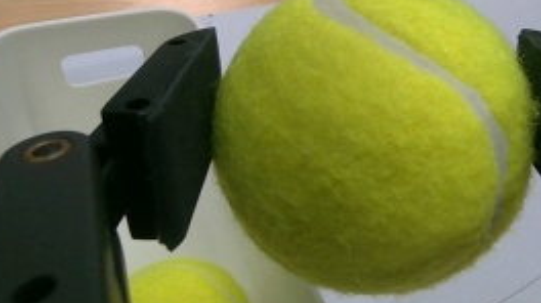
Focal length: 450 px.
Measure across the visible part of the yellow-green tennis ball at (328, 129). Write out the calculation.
Actual size ≈ 6.6 cm
Endpoints: (216, 119), (530, 148)
Apparent size = √((530 − 216)² + (148 − 119)²) = 315 px
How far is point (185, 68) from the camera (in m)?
0.089
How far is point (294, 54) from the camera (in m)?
0.084
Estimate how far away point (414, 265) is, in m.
0.082
